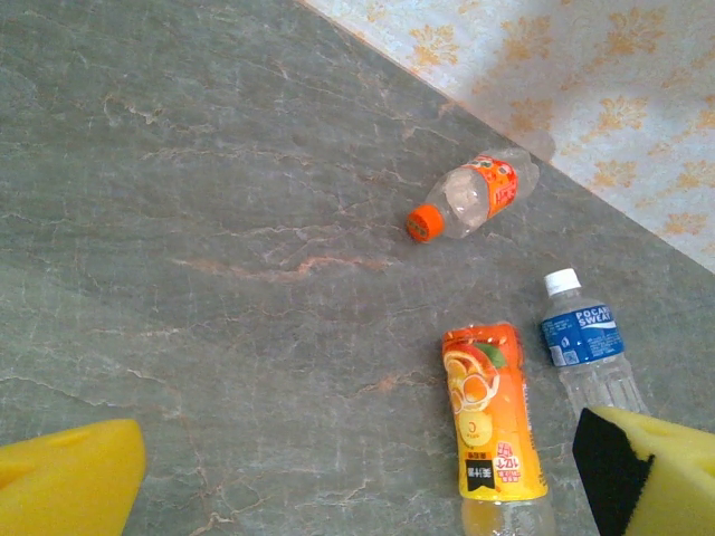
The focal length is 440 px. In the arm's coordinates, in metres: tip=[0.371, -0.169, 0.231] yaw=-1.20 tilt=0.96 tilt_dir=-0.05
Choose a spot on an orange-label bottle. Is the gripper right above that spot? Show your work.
Orange-label bottle: pixel (491, 431)
Going straight down, the gripper lands at: (186, 445)
Error right in the image ~ 0.199 m
Error up in the image ~ 0.009 m
Image right, in the arm's axes = (cos(yaw), sin(yaw)) = (cos(-1.20), sin(-1.20)) = (0.362, -0.932)
Image up, in the arm's axes = (-sin(yaw), cos(yaw)) = (0.932, 0.362)
Move = error right * image right + error up * image up = 0.199 * (0.362, -0.932) + 0.009 * (0.932, 0.362) = (0.080, -0.182) m
Goal = tip + move = (0.371, -0.169) + (0.080, -0.182) = (0.451, -0.351) m
Length of the move = sqrt(0.080**2 + (-0.182)**2) = 0.199 m
Lined up (within 0.02 m)? 0.199 >= 0.02, so no
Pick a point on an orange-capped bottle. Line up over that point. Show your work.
Orange-capped bottle: pixel (475, 197)
Going straight down, the gripper lands at: (186, 445)
Error right in the image ~ 0.214 m
Error up in the image ~ 0.210 m
Image right, in the arm's axes = (cos(yaw), sin(yaw)) = (cos(-1.20), sin(-1.20)) = (0.362, -0.932)
Image up, in the arm's axes = (-sin(yaw), cos(yaw)) = (0.932, 0.362)
Move = error right * image right + error up * image up = 0.214 * (0.362, -0.932) + 0.210 * (0.932, 0.362) = (0.273, -0.123) m
Goal = tip + move = (0.371, -0.169) + (0.273, -0.123) = (0.644, -0.292) m
Length of the move = sqrt(0.273**2 + (-0.123)**2) = 0.299 m
Lined up before moving (within 0.02 m)? 0.299 >= 0.02, so no
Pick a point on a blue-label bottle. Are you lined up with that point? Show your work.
Blue-label bottle: pixel (582, 341)
Going straight down, the gripper lands at: (186, 445)
Error right in the image ~ 0.322 m
Error up in the image ~ 0.086 m
Image right, in the arm's axes = (cos(yaw), sin(yaw)) = (cos(-1.20), sin(-1.20)) = (0.362, -0.932)
Image up, in the arm's axes = (-sin(yaw), cos(yaw)) = (0.932, 0.362)
Move = error right * image right + error up * image up = 0.322 * (0.362, -0.932) + 0.086 * (0.932, 0.362) = (0.197, -0.269) m
Goal = tip + move = (0.371, -0.169) + (0.197, -0.269) = (0.568, -0.438) m
Length of the move = sqrt(0.197**2 + (-0.269)**2) = 0.333 m
Lined up (within 0.02 m)? 0.333 >= 0.02, so no
